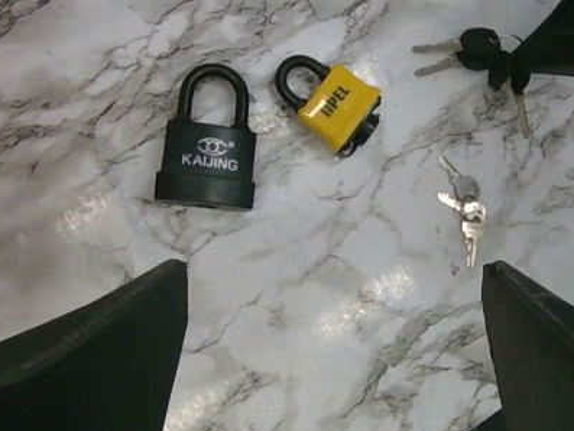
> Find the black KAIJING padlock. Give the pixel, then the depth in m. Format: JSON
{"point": [207, 146], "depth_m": 0.336}
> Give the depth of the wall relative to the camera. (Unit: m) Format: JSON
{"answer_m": null}
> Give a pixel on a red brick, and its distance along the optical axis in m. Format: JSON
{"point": null, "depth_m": null}
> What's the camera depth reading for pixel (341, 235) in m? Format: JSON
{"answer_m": 0.378}
